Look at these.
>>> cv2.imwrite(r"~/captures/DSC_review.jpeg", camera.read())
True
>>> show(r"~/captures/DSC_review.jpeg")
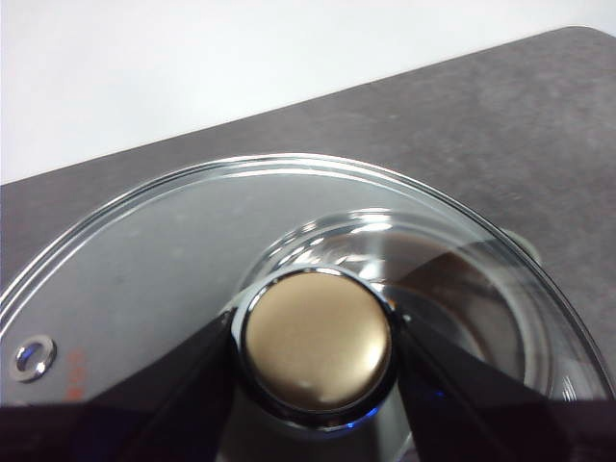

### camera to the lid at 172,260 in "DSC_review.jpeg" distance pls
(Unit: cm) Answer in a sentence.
The lid at 172,260 in "DSC_review.jpeg" sits about 18.4 cm away.

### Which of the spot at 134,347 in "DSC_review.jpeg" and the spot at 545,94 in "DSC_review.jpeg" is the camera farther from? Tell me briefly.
Farther: the spot at 545,94 in "DSC_review.jpeg"

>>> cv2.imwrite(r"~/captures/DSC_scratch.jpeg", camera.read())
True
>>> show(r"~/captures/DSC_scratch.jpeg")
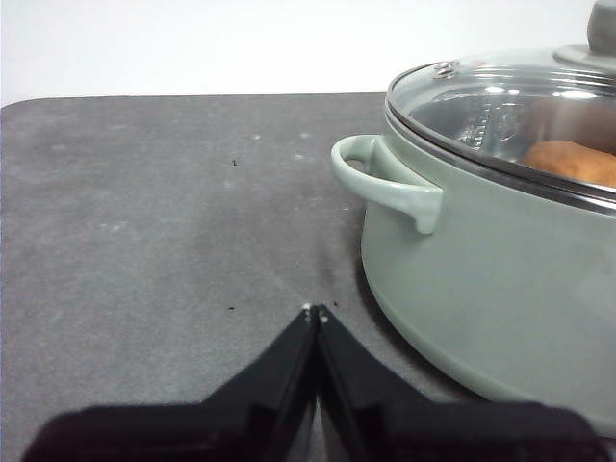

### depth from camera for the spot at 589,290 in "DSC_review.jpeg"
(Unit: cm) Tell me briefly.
About 49.9 cm.

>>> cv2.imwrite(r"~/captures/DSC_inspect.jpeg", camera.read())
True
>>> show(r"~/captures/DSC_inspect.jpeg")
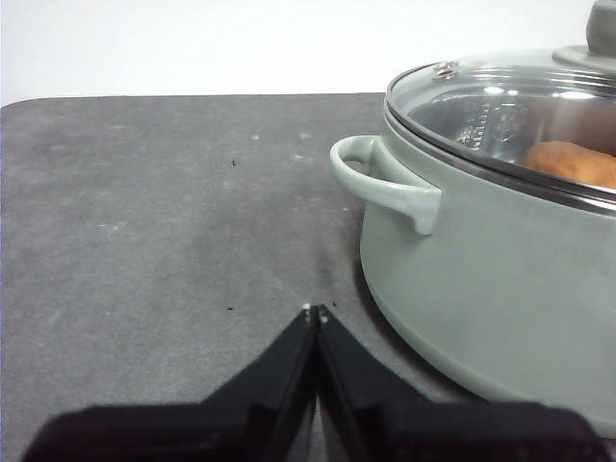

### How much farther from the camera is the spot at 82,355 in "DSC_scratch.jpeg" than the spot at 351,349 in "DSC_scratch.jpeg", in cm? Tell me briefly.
Something like 16.6 cm.

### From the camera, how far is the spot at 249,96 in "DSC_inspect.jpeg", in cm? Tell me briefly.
72.3 cm.

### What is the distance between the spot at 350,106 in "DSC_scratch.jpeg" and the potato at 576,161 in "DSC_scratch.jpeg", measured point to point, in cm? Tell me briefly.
approx 46.5 cm

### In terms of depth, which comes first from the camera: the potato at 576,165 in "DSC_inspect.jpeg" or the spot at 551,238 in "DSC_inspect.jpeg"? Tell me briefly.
the spot at 551,238 in "DSC_inspect.jpeg"

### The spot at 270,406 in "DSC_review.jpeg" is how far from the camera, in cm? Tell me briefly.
10.3 cm or so.

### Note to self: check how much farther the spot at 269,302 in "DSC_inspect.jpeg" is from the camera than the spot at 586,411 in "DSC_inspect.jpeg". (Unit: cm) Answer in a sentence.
The gap is 11.4 cm.

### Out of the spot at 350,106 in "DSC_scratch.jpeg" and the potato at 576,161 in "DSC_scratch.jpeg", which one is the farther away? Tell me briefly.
Farther: the spot at 350,106 in "DSC_scratch.jpeg"

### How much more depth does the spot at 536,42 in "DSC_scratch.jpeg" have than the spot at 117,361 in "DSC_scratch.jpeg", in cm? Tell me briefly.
Around 48.9 cm, I think.

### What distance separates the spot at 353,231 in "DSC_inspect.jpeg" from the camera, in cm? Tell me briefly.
Approximately 38.6 cm.

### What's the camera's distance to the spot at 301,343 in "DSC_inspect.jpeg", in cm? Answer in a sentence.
The spot at 301,343 in "DSC_inspect.jpeg" sits about 10.3 cm away.

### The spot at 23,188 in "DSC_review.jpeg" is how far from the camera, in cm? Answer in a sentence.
The camera is 71.7 cm from the spot at 23,188 in "DSC_review.jpeg".

